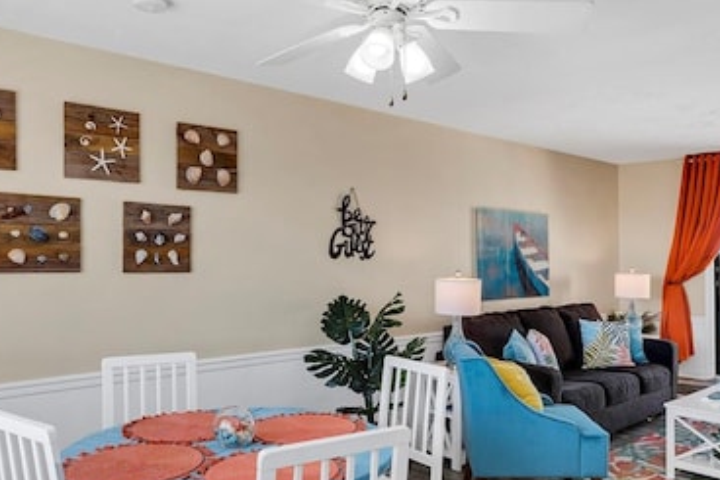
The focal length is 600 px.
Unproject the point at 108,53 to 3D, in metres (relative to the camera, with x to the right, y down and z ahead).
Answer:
(-1.33, -0.98, 3.28)

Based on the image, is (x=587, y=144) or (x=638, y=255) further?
(x=638, y=255)

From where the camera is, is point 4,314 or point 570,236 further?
point 570,236

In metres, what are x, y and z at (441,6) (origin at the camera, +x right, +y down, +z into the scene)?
(0.27, -0.76, 2.00)

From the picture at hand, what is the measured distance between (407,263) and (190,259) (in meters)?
1.78

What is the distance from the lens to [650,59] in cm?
328

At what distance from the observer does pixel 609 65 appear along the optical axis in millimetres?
3400

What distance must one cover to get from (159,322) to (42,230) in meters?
0.77

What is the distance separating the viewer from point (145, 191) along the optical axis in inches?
133

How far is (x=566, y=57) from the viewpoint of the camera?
129 inches

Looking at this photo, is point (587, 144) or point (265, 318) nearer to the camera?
point (265, 318)

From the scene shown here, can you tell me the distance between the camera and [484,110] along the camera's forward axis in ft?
14.7

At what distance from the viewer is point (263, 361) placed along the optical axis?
3761mm

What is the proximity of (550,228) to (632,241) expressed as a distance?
1.43 meters

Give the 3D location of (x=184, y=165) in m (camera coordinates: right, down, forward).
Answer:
(-1.00, -0.42, 3.52)

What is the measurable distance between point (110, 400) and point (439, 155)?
3.18 m

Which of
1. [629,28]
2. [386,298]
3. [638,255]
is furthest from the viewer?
[638,255]

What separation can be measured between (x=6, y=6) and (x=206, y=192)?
4.33ft

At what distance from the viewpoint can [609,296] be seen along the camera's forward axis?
671cm

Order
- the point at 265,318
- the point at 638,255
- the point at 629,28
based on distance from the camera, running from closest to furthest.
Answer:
1. the point at 629,28
2. the point at 265,318
3. the point at 638,255

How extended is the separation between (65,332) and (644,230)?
5895 mm

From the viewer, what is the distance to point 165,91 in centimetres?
347

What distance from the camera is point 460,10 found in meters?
2.03
